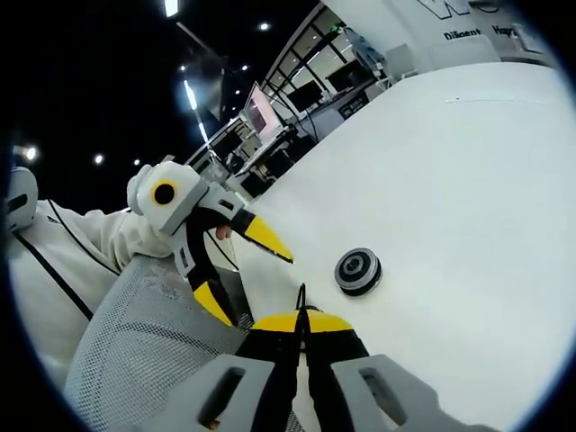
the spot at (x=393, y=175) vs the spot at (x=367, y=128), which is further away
spot at (x=367, y=128)
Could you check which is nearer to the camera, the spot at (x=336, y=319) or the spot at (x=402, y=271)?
spot at (x=336, y=319)
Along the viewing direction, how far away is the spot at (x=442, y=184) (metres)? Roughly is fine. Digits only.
0.17
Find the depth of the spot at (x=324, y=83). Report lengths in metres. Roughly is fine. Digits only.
3.32
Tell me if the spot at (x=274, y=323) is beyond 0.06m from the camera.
yep
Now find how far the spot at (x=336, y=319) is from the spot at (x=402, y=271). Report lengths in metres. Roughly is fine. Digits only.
0.09
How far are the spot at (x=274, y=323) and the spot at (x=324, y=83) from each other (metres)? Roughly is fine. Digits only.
4.48
